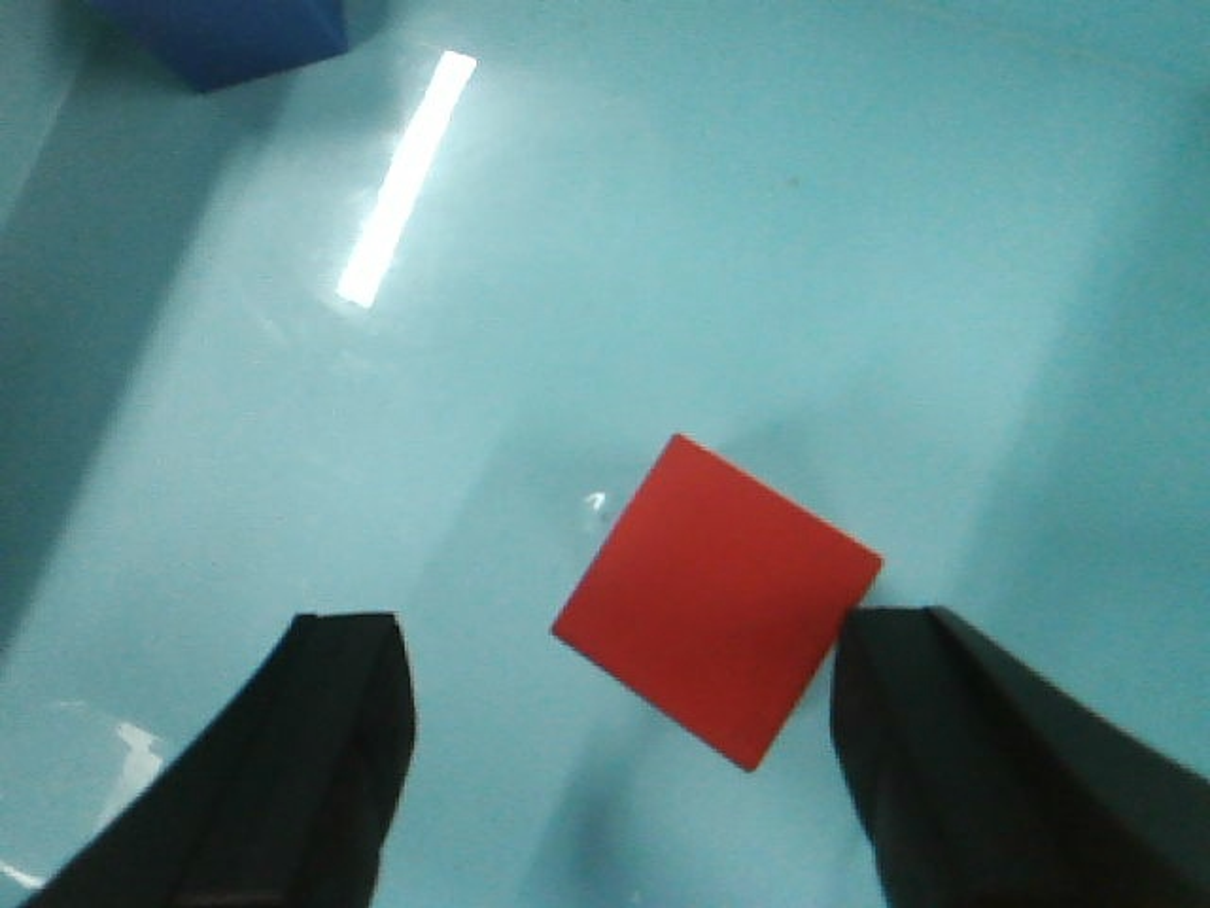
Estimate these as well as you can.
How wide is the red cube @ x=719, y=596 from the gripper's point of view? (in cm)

3.5

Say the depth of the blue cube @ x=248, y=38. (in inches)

7.6

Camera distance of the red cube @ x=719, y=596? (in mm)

134

